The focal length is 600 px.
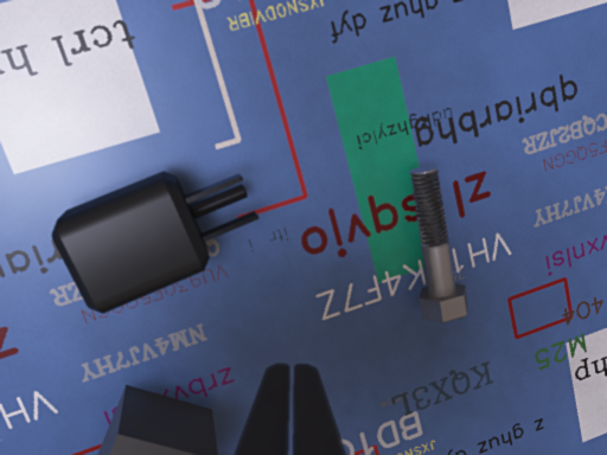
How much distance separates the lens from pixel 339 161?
20.5cm

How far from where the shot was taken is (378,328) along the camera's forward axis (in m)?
0.221

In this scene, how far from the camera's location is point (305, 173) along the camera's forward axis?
20.3cm

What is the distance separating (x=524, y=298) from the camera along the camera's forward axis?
0.232 meters

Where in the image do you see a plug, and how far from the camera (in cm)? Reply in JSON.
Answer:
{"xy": [141, 238], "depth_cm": 17.0}

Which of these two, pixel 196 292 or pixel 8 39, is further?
pixel 196 292

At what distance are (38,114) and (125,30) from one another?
37 mm

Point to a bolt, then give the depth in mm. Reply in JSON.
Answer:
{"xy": [436, 251], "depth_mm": 206}

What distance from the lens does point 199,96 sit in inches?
7.50

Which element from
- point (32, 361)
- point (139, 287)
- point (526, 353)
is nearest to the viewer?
point (139, 287)

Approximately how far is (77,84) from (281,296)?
3.77 inches

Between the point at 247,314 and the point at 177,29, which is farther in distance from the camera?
the point at 247,314

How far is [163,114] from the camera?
189 millimetres

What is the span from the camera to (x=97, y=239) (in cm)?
16.8

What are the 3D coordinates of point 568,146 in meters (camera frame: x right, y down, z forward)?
(0.098, -0.030, 0.222)

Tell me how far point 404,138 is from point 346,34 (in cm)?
4.0

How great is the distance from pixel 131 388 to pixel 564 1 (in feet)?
0.662

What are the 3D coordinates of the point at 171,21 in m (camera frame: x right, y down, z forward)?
(-0.041, -0.063, 0.184)

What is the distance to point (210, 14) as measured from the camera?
186 millimetres
